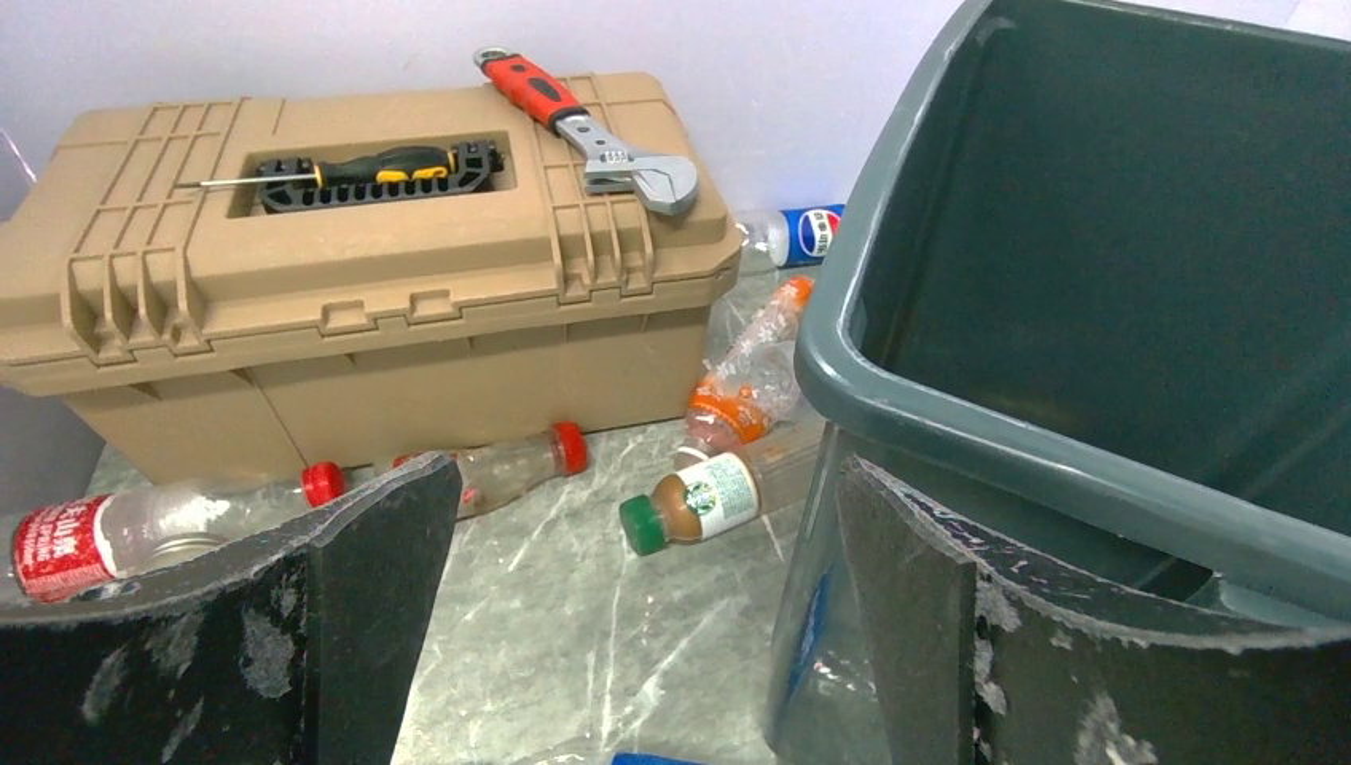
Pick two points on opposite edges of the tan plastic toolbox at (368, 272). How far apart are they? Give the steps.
Actual span ≈ 26.8 cm
Edge pixels: (356, 95), (382, 459)
Apparent span = √((382 − 356)² + (459 − 95)²) = 365 px
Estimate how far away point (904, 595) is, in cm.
10.6
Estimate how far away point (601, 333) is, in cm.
47.6
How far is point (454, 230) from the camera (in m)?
0.400
